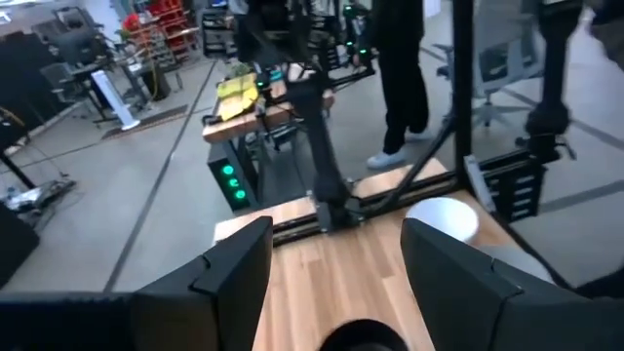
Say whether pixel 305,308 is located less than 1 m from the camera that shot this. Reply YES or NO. YES
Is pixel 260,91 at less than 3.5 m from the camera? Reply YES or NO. YES
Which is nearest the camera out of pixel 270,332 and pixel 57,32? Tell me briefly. Pixel 270,332, I think.
